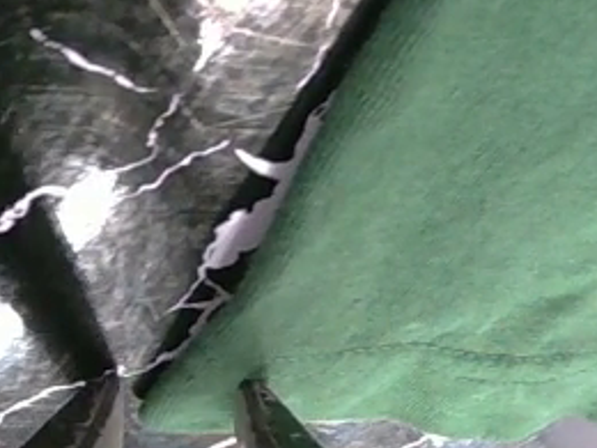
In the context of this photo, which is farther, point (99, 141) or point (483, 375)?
point (483, 375)

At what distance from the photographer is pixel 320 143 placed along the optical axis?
0.374 ft

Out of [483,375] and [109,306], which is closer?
[109,306]

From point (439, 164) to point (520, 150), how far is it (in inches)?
0.47

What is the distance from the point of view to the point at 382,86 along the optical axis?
0.360 ft

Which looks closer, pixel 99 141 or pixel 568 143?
pixel 99 141

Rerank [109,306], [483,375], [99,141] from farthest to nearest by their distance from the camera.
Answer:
[483,375], [109,306], [99,141]

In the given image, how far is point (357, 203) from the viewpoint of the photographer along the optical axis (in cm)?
12.3

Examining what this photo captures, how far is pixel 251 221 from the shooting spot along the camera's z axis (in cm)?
12.2

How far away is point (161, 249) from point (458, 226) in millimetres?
43

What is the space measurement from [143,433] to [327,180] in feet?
0.22

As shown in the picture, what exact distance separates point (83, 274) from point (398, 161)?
44mm

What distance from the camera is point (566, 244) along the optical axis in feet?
0.48

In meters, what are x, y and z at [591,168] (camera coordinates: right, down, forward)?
(0.041, -0.008, 0.135)

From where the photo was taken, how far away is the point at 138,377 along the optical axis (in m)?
0.14

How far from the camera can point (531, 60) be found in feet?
0.38

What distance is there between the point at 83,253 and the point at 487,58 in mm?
56

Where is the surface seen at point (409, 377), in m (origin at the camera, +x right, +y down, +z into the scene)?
(0.019, 0.028, 0.162)

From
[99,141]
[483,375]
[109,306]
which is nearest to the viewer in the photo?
[99,141]

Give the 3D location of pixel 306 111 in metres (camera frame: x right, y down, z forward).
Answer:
(0.001, -0.013, 0.110)

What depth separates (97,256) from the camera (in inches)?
4.62

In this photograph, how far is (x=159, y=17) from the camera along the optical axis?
0.09m

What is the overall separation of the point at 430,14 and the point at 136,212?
0.04 m
